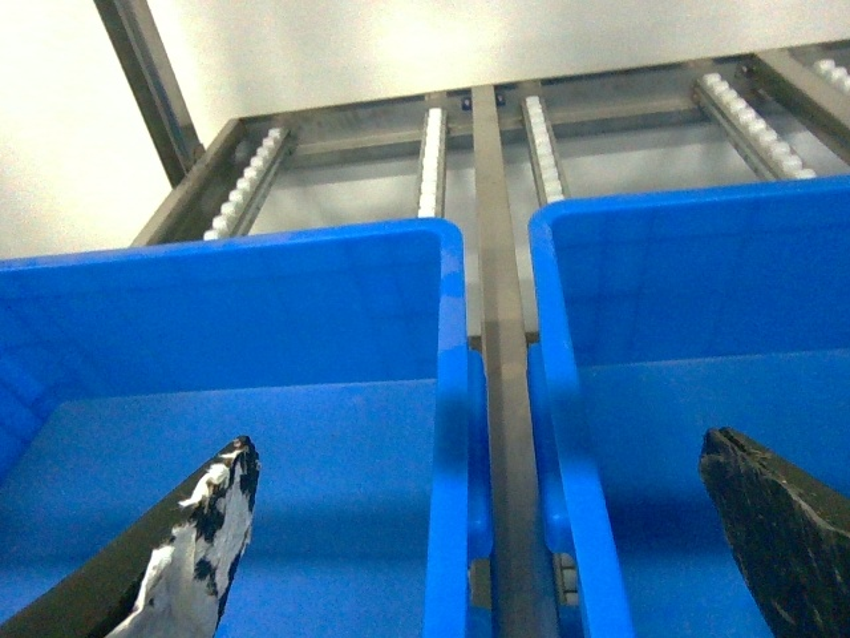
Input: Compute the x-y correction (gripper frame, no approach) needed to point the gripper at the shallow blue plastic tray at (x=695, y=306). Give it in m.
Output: 0.184 right, 0.116 down
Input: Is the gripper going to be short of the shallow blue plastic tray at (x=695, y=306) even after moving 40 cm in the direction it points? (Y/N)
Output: N
